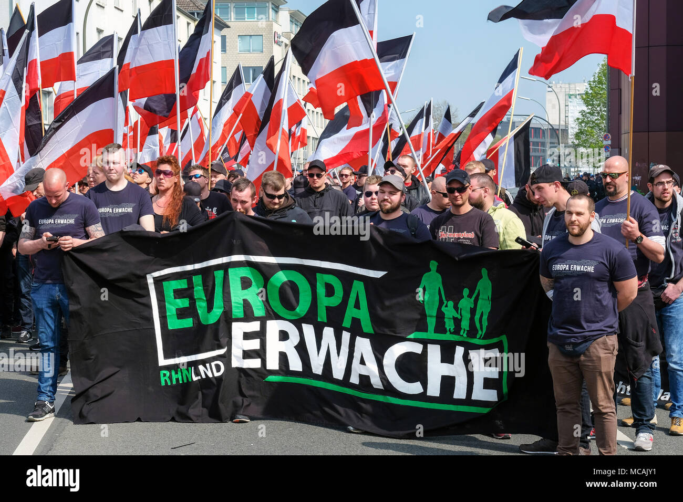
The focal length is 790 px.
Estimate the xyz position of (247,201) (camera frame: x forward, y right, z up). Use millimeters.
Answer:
(7445, -885, 461)

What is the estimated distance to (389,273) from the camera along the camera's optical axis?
6.21 meters

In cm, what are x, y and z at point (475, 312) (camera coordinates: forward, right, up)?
(603, 102, -47)

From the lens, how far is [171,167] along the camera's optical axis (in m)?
7.65

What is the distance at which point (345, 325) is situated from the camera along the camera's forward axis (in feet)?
20.6

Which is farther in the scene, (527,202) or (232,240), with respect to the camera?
(527,202)

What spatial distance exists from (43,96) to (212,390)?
3534 centimetres

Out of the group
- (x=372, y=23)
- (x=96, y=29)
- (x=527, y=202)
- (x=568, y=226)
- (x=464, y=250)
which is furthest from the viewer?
(x=96, y=29)

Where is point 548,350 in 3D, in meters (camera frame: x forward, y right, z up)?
(5.94, 1.55, -0.75)

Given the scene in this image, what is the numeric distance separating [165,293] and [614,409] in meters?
3.56

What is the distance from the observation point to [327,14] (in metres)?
10.1

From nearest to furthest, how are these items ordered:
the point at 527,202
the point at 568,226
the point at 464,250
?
the point at 568,226 → the point at 464,250 → the point at 527,202

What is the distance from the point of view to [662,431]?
20.9 feet

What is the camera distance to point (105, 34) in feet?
145

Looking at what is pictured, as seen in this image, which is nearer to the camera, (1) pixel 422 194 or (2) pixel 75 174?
(2) pixel 75 174

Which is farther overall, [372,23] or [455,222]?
[372,23]

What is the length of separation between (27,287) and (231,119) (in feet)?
31.0

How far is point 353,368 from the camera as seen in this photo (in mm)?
6191

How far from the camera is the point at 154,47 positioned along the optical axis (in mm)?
11859

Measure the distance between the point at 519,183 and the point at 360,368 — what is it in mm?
8354

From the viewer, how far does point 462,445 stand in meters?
5.88

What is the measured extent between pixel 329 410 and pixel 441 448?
95 centimetres
